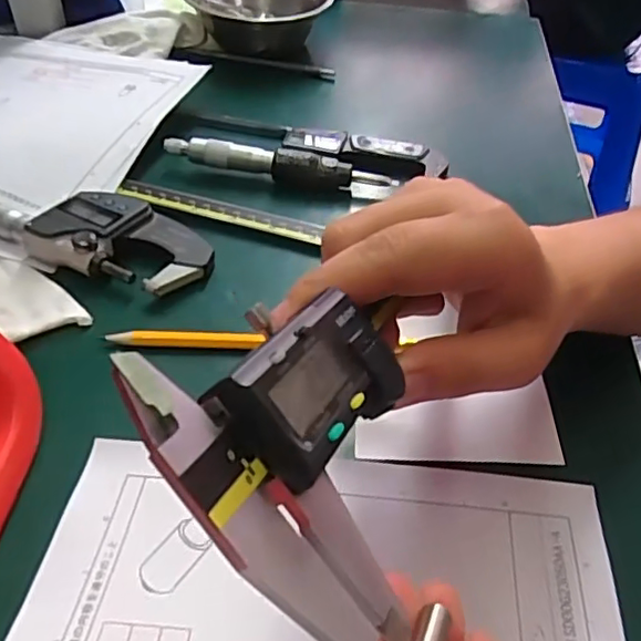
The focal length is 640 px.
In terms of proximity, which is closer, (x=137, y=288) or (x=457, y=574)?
(x=457, y=574)

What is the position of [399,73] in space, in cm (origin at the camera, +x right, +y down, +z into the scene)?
(8.8, -27.8, 69.4)

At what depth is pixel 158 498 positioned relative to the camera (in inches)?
10.61

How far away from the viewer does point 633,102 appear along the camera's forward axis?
1177 mm

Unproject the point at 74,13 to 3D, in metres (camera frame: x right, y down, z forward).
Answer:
(-0.209, -0.262, 0.541)

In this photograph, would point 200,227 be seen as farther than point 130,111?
No

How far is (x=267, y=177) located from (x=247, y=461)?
1.015ft

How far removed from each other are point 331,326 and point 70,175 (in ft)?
0.972

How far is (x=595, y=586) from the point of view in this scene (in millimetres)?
242

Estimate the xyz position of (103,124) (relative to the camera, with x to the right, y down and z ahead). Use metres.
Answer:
(-0.144, -0.131, 0.429)

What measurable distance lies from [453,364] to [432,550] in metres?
0.096

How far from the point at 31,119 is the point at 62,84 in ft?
0.166

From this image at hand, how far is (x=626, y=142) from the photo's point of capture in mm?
1233

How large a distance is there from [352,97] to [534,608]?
23.31 inches

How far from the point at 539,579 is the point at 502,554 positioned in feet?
0.052

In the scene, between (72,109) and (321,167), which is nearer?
(321,167)

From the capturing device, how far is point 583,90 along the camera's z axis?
1.175 m

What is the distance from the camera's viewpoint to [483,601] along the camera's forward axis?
9.50 inches

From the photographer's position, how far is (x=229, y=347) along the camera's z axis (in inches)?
12.65

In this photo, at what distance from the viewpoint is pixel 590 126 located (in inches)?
56.09

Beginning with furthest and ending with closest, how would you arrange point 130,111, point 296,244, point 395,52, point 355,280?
point 395,52, point 130,111, point 296,244, point 355,280

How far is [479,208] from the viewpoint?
19.5 cm

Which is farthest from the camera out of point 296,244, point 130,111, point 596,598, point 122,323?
point 130,111
